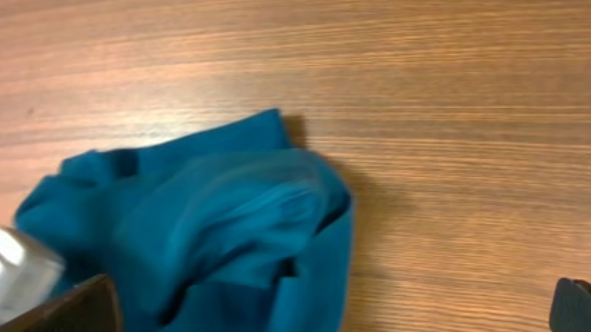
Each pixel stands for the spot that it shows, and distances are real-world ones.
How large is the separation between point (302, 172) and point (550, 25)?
201 mm

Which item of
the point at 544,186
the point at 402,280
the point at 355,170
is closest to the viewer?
the point at 544,186

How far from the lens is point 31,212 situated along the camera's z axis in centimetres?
35.6

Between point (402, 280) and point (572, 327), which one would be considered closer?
point (572, 327)

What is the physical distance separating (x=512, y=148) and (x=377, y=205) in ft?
0.33

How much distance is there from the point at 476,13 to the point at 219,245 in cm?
24.4

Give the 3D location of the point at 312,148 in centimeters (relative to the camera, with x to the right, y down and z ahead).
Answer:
(1.4, -1.3, 34.4)

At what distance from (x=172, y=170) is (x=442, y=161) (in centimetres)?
20.8

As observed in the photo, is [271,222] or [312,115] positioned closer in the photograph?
[271,222]

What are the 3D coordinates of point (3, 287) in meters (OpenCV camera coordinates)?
(-0.151, 0.063, 0.257)

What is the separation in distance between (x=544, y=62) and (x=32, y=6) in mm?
485

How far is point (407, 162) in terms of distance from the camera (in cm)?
31.6

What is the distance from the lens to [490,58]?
0.30m

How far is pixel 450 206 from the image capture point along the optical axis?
0.988 feet

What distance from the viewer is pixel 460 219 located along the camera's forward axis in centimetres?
29.8

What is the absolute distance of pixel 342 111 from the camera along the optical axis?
0.34m

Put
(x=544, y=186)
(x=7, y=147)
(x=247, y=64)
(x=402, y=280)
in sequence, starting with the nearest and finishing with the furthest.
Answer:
(x=544, y=186) → (x=402, y=280) → (x=247, y=64) → (x=7, y=147)

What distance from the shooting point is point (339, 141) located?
0.34m

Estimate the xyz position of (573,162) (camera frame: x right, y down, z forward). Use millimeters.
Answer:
(183, -2, 276)

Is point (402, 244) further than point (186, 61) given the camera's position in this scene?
No

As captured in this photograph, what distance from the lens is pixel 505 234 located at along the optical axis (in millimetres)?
286

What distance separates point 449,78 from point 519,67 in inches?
1.93

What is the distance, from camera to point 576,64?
281 millimetres
